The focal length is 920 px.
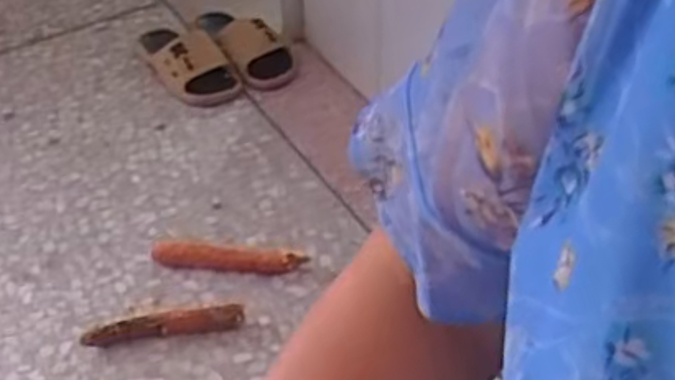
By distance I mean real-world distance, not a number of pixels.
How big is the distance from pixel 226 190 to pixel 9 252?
0.336m

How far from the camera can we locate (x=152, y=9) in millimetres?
1831

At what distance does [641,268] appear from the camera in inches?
8.99

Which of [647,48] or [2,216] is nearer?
[647,48]

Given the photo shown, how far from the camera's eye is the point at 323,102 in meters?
1.562

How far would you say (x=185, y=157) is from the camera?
146.4 cm

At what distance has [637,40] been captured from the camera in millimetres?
226

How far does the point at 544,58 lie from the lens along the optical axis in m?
0.255

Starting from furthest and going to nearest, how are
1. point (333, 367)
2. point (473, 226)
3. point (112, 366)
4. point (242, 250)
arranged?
point (242, 250) > point (112, 366) > point (333, 367) > point (473, 226)

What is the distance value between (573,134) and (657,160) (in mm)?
33

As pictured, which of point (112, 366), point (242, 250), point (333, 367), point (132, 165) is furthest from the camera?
point (132, 165)

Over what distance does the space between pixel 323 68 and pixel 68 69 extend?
495mm

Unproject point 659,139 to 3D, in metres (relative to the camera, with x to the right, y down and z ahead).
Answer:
(0.072, -0.012, 0.216)

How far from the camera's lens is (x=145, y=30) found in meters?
1.756

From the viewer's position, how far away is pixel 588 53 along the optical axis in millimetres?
234

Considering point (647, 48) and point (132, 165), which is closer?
point (647, 48)

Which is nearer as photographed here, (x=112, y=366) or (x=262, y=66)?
(x=112, y=366)

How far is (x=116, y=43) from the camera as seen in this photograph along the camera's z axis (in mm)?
1747

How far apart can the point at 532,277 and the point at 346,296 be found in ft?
0.381

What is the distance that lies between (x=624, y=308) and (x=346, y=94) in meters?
1.367

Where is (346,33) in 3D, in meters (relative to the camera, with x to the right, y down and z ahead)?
(0.014, -0.251, 1.479)

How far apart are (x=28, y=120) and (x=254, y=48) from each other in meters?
0.423

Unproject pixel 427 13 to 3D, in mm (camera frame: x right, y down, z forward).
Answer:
(143, -284, 1497)
